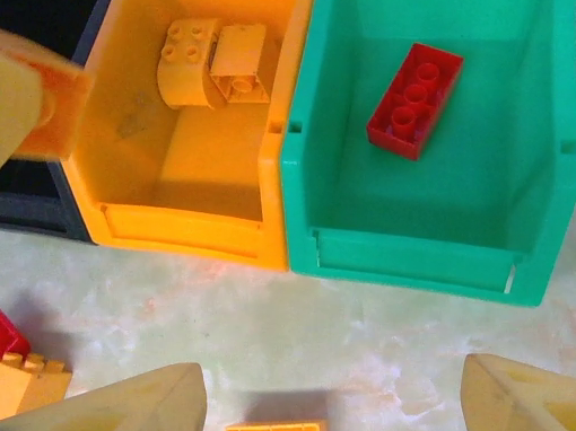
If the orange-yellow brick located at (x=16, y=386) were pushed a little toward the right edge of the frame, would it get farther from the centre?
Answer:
no
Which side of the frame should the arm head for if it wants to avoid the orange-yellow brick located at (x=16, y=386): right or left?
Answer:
right
